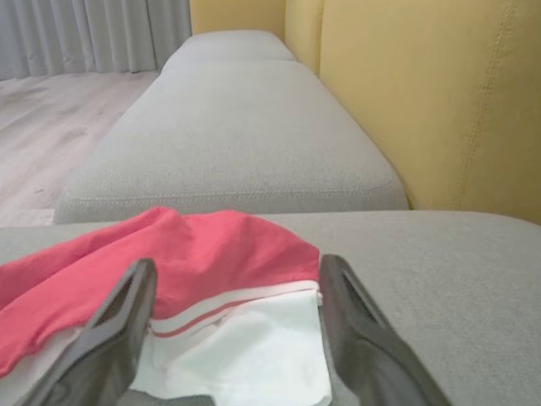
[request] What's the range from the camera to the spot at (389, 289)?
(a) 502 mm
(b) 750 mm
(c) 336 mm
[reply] c
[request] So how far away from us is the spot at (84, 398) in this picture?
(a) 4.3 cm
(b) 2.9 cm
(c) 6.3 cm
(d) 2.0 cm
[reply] c
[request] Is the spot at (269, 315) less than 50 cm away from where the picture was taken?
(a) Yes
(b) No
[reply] a
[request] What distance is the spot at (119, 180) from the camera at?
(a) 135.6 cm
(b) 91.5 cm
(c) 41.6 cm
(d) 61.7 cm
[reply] d
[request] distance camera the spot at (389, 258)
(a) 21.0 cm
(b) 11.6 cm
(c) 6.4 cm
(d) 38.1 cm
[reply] d
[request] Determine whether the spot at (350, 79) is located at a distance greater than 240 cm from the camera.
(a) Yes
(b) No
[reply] b
